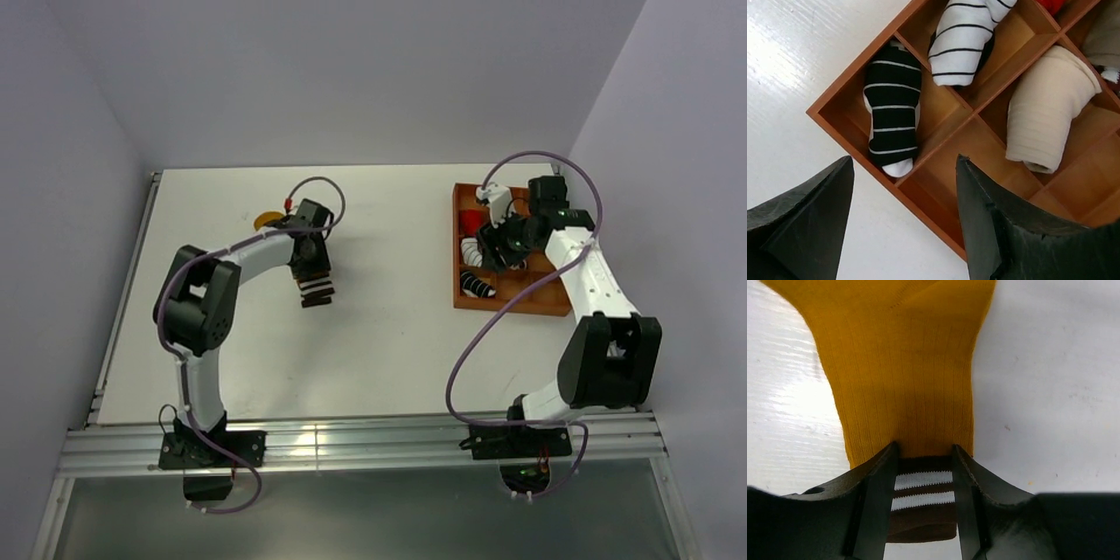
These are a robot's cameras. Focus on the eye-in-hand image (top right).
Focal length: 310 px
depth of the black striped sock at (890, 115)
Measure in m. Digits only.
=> 0.229
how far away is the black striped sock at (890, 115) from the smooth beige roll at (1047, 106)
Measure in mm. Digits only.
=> 112
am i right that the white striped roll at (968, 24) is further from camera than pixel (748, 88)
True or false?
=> False
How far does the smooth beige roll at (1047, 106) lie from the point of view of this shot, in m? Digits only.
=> 0.225
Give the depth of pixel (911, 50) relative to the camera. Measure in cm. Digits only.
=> 21.9
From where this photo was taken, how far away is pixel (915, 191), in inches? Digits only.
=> 10.8
